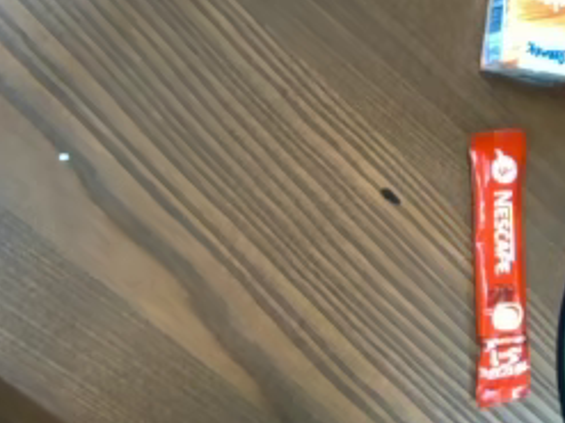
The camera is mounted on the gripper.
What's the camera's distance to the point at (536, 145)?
415 millimeters
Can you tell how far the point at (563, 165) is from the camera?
420 millimeters
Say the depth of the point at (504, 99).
409 millimeters
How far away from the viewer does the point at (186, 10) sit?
374 millimeters
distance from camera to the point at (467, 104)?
405 millimeters
